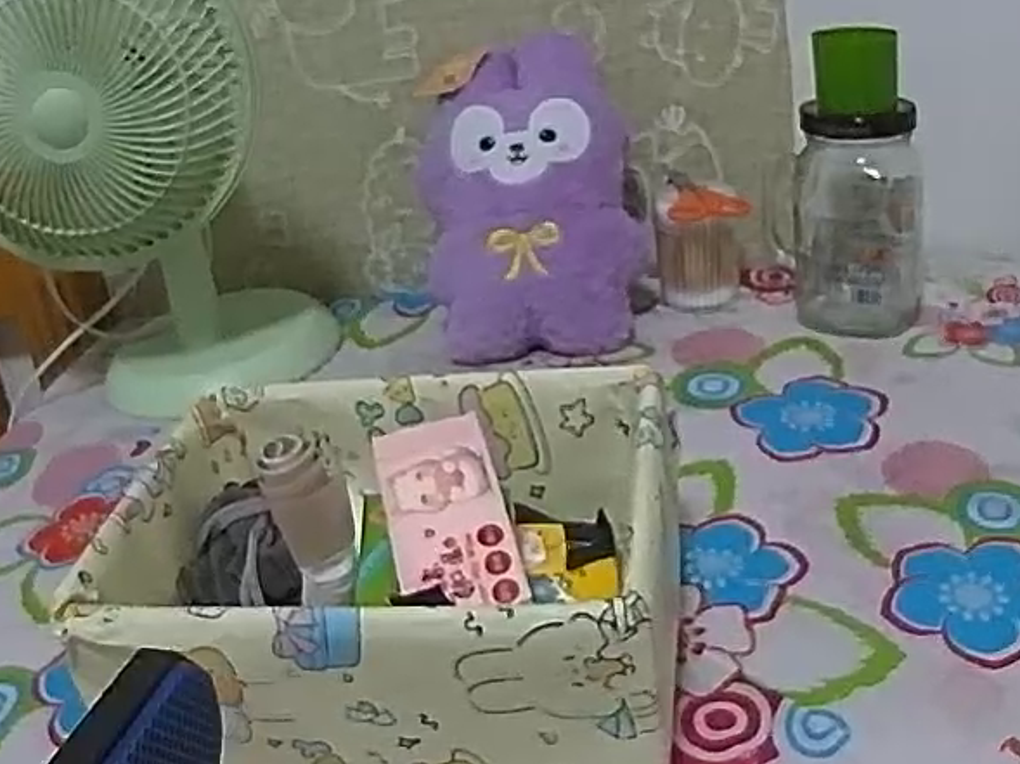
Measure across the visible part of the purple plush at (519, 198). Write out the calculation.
True size ≈ 12.8 cm
Edges: (427, 208), (621, 188)
Size in the image = √((621 - 427)² + (208 - 188)²) = 195 px
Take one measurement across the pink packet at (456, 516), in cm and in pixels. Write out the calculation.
True size ≈ 4.1 cm
Edges: (388, 533), (506, 504)
Size in the image = √((506 - 388)² + (533 - 504)²) = 122 px
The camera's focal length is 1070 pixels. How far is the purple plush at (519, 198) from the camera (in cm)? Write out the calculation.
Distance = focal length × true size / size in the image = 1070 × 12.8 / 195 = 70.2 cm
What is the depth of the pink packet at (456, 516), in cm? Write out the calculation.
Distance = focal length × true size / size in the image = 1070 × 4.1 / 122 = 36.0 cm
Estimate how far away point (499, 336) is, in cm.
66.7
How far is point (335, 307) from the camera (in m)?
0.788
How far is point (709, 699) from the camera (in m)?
0.390
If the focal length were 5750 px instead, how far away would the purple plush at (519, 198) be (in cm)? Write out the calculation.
Distance = focal length × true size / size in the image = 5750 × 12.8 / 195 = 377.4 cm
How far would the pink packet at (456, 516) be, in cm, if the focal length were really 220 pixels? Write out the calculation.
Distance = focal length × true size / size in the image = 220 × 4.1 / 122 = 7.4 cm
